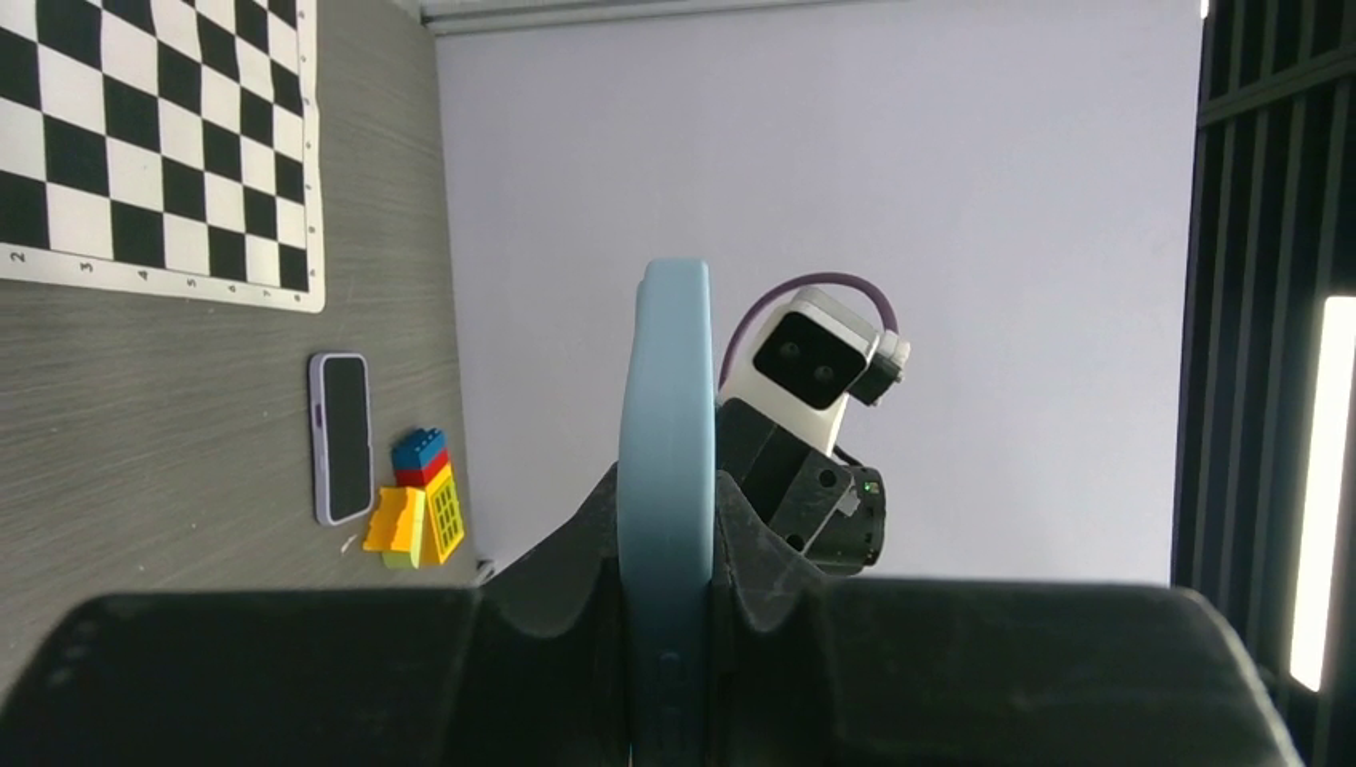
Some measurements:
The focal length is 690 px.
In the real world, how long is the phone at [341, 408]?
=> 0.152 meters
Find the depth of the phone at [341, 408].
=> 0.620 meters
